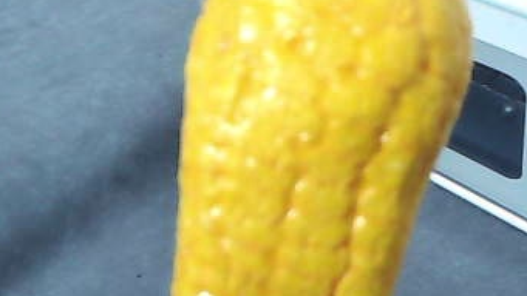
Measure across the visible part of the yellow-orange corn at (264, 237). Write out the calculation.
Actual span ≈ 3.1 cm
Edges: (176, 232), (405, 247)
Span in the image = √((405 - 176)² + (247 - 232)²) = 229 px
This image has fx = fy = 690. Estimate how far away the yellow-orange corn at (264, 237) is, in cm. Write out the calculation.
Depth = focal length × actual span / span in the image = 690 × 3.1 / 229 = 9.3 cm
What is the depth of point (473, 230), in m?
0.465
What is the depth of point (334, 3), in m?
0.081
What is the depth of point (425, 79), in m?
0.084
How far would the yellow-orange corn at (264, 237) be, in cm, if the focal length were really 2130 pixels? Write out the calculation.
Depth = focal length × actual span / span in the image = 2130 × 3.1 / 229 = 28.8 cm
